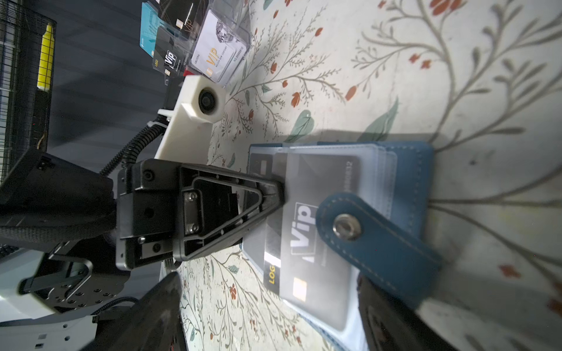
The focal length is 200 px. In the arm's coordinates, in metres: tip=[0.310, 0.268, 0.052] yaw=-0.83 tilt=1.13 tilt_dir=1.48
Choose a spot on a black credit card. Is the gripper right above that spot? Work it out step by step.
Black credit card: pixel (306, 218)
Where the gripper would land: (309, 275)
Error right in the picture ~ 0.003 m
Error up in the picture ~ 0.028 m
Picture right, in the arm's axes = (cos(yaw), sin(yaw)) = (cos(-0.83), sin(-0.83)) = (0.675, -0.738)
Picture up, in the arm's axes = (-sin(yaw), cos(yaw)) = (0.738, 0.675)
Move = error right * picture right + error up * picture up = 0.003 * (0.675, -0.738) + 0.028 * (0.738, 0.675) = (0.023, 0.017) m
New position = tip + move = (0.310, 0.268) + (0.023, 0.017) = (0.333, 0.285) m
Length of the move = sqrt(0.023**2 + 0.017**2) = 0.029 m
Lined up (within 0.02 m)? 0.029 >= 0.02, so no
